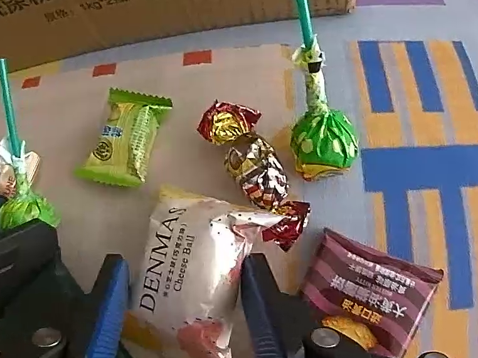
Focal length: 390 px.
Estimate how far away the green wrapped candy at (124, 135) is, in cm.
16.9
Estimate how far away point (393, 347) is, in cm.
9.6
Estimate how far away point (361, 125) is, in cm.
14.0
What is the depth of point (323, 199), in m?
0.133
